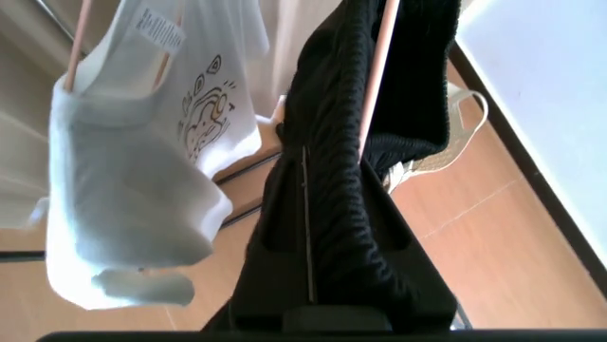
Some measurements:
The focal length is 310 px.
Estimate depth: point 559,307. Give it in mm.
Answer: 1326 millimeters
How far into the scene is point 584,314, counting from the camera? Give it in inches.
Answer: 52.3 inches
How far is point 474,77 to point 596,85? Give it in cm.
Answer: 49.6 centimeters
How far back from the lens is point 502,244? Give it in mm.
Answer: 1368 millimeters
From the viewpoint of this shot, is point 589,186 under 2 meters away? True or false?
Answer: true
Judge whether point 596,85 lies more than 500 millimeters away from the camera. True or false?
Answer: true
